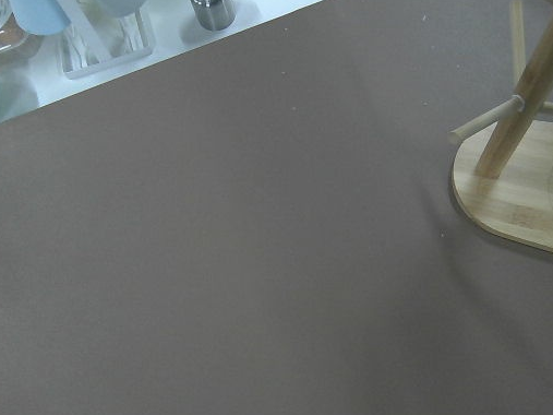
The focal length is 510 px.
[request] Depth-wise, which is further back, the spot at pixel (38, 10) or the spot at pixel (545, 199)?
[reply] spot at pixel (38, 10)
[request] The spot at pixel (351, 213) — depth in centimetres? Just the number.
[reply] 50.8
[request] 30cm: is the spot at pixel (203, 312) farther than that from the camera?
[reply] yes
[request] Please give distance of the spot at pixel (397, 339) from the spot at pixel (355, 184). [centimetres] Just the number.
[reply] 16.1
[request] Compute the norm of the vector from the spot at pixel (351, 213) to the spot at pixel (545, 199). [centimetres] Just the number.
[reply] 18.6
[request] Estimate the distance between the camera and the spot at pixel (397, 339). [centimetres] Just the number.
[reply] 45.4
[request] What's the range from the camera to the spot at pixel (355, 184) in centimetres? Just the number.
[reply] 52.0
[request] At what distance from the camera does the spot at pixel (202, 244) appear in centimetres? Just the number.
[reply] 51.7
